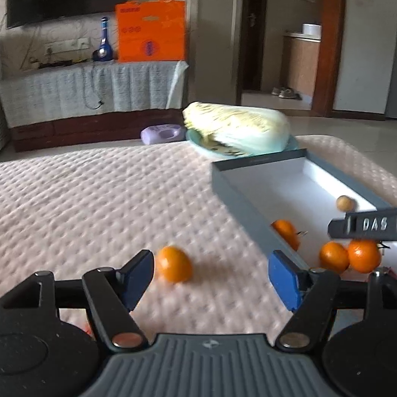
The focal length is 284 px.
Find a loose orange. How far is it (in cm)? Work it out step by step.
Location: (174, 264)
Edges: (174, 246), (174, 284)
Span in the image = 284 − 246 = 38 px
Real span ≈ 3.6 cm
Depth = focal length × real span / span in the image = 284 × 3.6 / 38 = 26.9 cm
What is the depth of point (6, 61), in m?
1.565
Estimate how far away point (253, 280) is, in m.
0.266
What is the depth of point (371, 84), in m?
2.503
